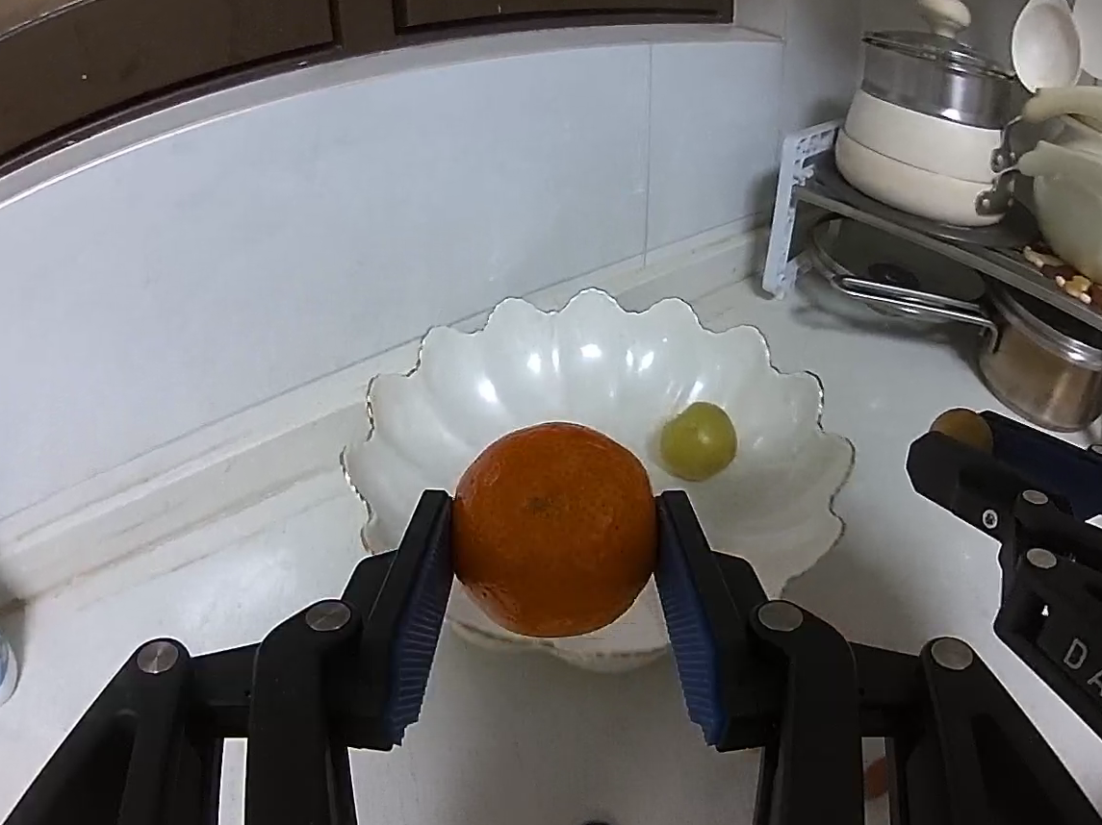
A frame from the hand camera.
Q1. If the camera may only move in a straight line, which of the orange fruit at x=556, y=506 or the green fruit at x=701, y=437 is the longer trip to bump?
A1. The green fruit

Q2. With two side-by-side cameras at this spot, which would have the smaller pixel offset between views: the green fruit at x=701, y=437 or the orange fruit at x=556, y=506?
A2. The green fruit

